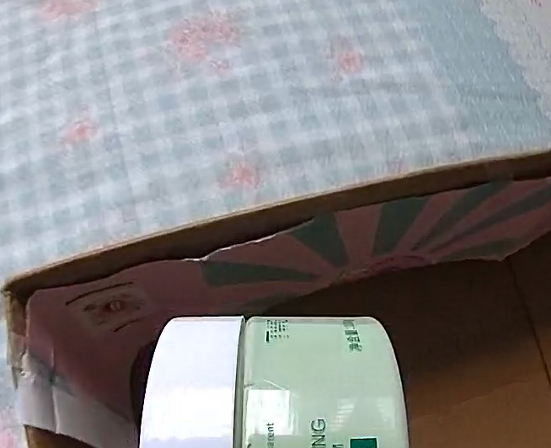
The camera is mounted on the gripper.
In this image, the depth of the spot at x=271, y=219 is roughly 16.9cm.
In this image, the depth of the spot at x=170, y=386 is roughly 8.4cm.
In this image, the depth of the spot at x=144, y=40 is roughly 30.9cm.
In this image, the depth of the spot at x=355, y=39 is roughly 31.4cm.
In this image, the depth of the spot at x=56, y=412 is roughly 14.9cm.
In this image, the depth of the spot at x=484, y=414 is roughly 23.3cm.
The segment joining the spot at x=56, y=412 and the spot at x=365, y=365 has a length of 11.3cm.
